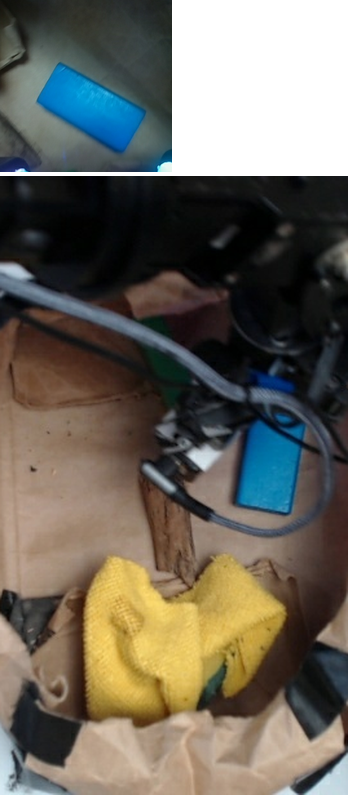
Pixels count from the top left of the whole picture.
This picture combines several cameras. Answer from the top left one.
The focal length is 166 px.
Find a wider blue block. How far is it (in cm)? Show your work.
Pixel: (90, 107)
Edges: (46, 82), (134, 133)
Apparent size = sqrt((134 - 46)^2 + (133 - 82)^2) = 102 px
Actual size: about 6.0 cm
Distance from the camera = focal length * actual size / apparent size = 166 * 6.0 / 102 = 9.8 cm
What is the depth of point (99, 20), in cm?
11.2
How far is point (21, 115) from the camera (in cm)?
11.2
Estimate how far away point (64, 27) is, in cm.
11.3
